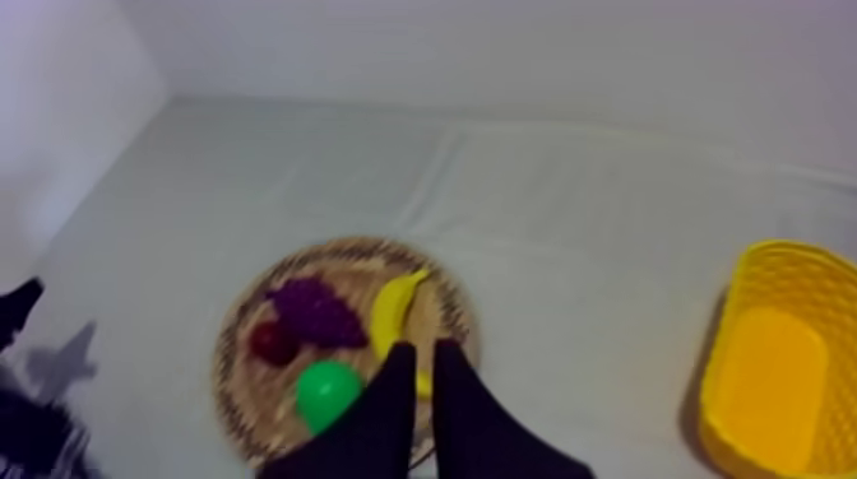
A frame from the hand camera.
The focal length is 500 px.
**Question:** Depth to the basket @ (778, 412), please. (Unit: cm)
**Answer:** It's 37.8 cm away.

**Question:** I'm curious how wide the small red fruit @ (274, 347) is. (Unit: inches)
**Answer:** I'd put it at 2.0 in.

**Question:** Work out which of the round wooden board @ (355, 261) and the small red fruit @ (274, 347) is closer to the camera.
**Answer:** Should be the small red fruit.

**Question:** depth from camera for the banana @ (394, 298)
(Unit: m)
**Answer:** 0.498 m or so.

